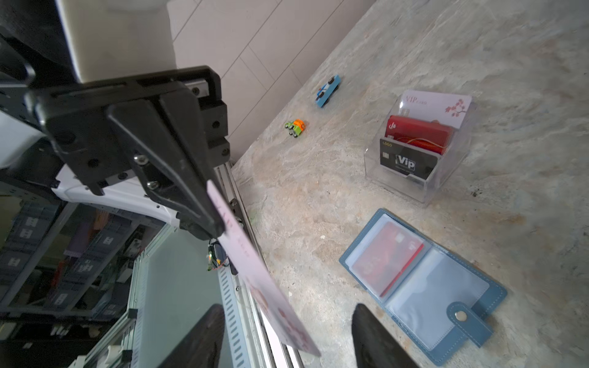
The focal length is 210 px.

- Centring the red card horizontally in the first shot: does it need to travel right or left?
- Left.
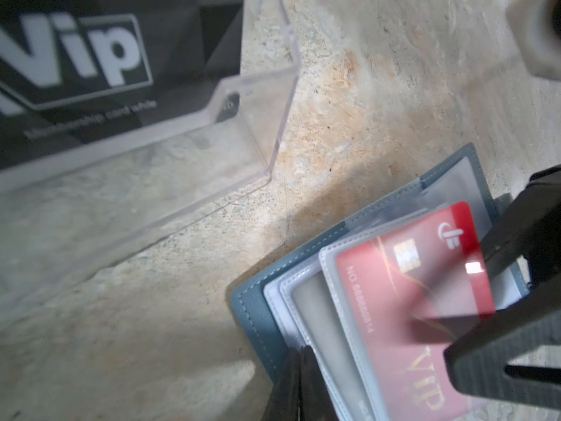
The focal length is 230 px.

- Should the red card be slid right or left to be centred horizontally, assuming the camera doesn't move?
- Left.
